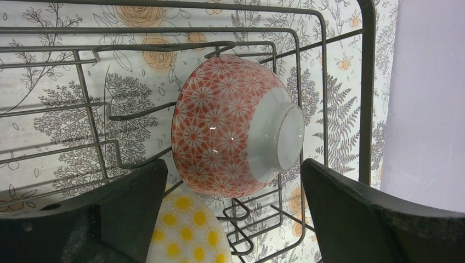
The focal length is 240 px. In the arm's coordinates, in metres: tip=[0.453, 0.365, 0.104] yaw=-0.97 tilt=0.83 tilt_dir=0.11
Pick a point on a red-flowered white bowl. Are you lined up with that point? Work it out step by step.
Red-flowered white bowl: at (230, 132)
Going straight down, the gripper lands at: (233, 163)
Error right in the image ≈ -0.006 m
Error up in the image ≈ 0.022 m
Image right, in the arm's axes = (cos(yaw), sin(yaw)) = (cos(-0.97), sin(-0.97)) = (0.565, -0.825)
Image up, in the arm's axes = (-sin(yaw), cos(yaw)) = (0.825, 0.565)
Move = error right · image right + error up · image up = -0.006 · (0.565, -0.825) + 0.022 · (0.825, 0.565) = (0.015, 0.017) m
Goal = tip + move = (0.453, 0.365) + (0.015, 0.017) = (0.468, 0.382) m
Length of the move = √(0.015² + 0.017²) = 0.023 m
Lined up (within 0.02 m)? 0.023 ≥ 0.02, so no
